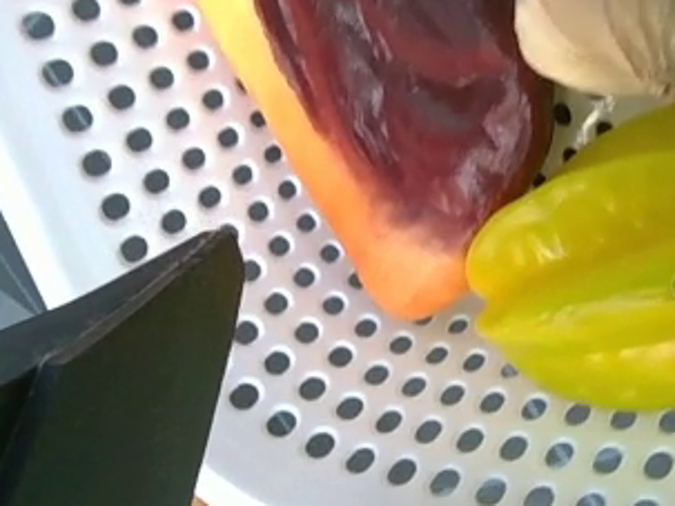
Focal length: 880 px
Question: Checking: how far is the spot at 653,498 from my camera right now? Measure in inches. Number only.
Answer: 7

Question: For this image, determine the depth of the spot at 397,88. Measure in inches. Number only.
Answer: 8

Question: Please identify which of the spot at 455,261 and the spot at 172,458 is nearest the camera.
Answer: spot at 172,458

Question: Now find how far the spot at 653,498 is from the spot at 203,123. Measure in inches. Number only.
Answer: 5

Question: Okay, the spot at 23,1 versus the spot at 226,161: which one's closer to the camera?
Answer: spot at 23,1

Question: Report the depth value at the spot at 203,123. Measure in inches. Number only.
Answer: 9

